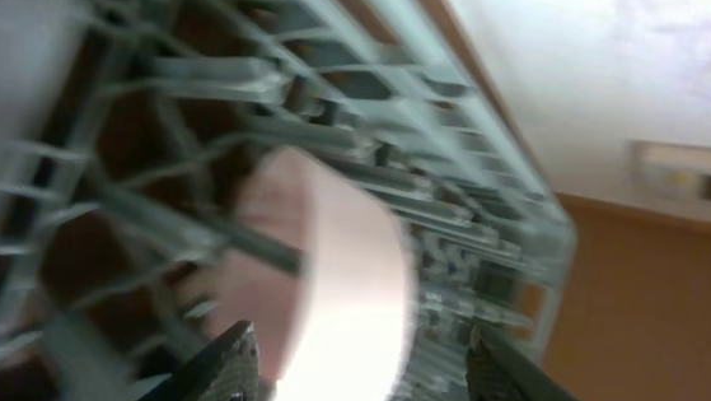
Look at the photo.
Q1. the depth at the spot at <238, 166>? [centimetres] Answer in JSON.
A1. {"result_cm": 21.4}

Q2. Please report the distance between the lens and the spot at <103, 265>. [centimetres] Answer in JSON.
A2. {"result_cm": 17.9}

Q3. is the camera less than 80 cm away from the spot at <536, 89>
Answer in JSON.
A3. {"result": true}

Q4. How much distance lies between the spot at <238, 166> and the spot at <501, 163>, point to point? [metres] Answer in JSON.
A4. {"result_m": 0.177}

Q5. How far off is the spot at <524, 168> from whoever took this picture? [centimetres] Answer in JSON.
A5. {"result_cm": 29.2}

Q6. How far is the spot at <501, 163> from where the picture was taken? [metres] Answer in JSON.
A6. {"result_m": 0.285}

